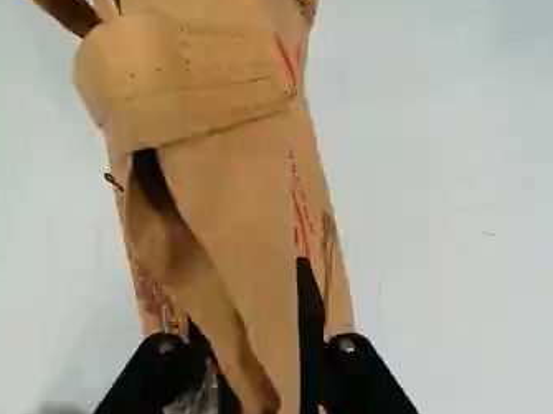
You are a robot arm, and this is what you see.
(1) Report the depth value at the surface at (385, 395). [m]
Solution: About 0.113 m
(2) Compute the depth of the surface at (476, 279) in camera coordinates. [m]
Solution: About 0.882 m
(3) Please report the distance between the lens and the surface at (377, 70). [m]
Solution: About 0.812 m
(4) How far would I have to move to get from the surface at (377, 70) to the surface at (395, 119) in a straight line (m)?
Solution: About 0.110 m
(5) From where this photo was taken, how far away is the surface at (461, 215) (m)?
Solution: About 0.865 m
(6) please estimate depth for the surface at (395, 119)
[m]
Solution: About 0.827 m
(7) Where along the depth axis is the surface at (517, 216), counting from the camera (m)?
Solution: About 0.883 m
